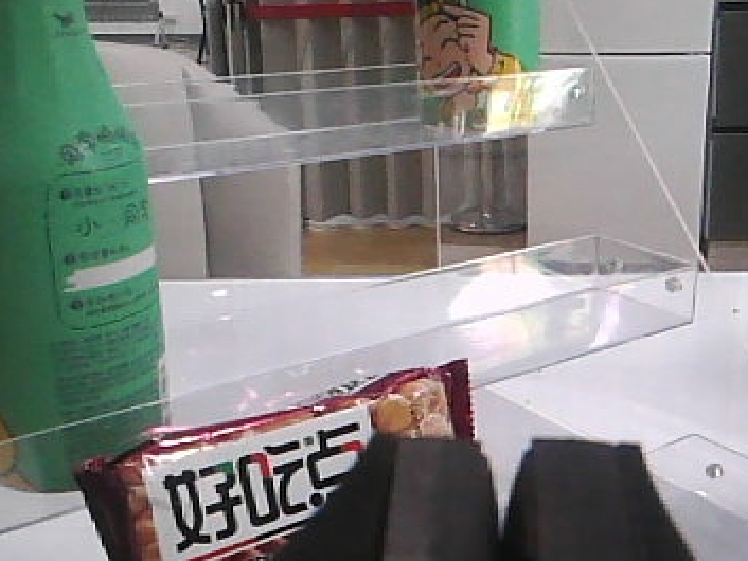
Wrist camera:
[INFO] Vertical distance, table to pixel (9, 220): 0.19 m
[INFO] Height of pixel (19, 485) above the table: 0.11 m
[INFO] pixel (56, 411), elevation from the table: 0.13 m
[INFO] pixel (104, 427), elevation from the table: 0.12 m
